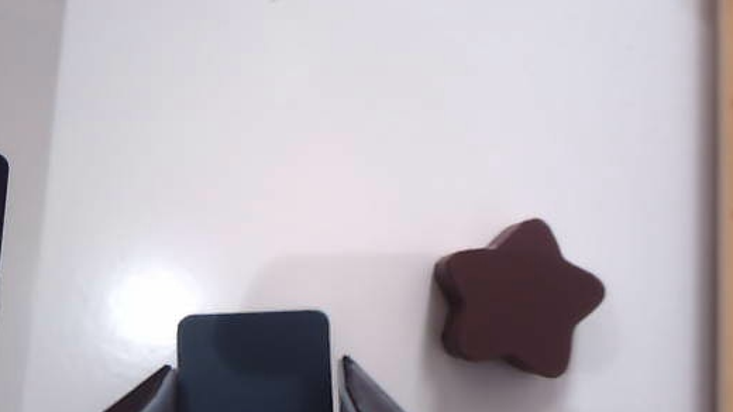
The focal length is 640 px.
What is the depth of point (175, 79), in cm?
14.8
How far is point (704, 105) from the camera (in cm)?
14.2
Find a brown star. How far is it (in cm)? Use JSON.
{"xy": [520, 297], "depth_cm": 13.3}
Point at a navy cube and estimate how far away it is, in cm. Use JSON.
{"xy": [255, 388], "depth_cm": 12.8}
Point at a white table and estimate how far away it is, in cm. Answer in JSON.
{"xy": [399, 112], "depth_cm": 14.5}
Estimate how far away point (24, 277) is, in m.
0.186
